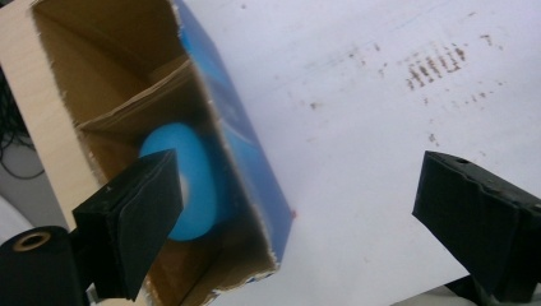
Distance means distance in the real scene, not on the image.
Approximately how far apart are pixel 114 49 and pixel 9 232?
125.8 centimetres

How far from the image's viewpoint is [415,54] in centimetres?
32.7

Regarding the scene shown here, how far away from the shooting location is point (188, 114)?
266 mm

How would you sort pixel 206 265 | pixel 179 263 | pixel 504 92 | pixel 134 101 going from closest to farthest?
pixel 134 101 → pixel 179 263 → pixel 206 265 → pixel 504 92

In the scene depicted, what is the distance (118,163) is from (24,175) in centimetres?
128.2

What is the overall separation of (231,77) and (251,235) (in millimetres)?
199

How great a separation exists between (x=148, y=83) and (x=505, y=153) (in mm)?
438

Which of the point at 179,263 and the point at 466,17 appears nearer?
the point at 179,263

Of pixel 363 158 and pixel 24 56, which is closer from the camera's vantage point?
pixel 363 158

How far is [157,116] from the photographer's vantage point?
0.780ft

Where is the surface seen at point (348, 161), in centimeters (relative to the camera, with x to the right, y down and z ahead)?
(9.4, 0.9, 33.4)

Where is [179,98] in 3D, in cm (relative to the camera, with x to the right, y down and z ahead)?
(-7.5, -4.5, 22.6)

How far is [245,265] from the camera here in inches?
8.53

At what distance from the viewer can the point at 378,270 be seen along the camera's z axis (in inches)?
12.99

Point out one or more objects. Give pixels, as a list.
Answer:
- light blue roll (185, 182)

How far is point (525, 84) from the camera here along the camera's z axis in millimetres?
314

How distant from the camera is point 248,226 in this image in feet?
1.110

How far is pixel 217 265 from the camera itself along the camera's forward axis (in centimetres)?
27.2
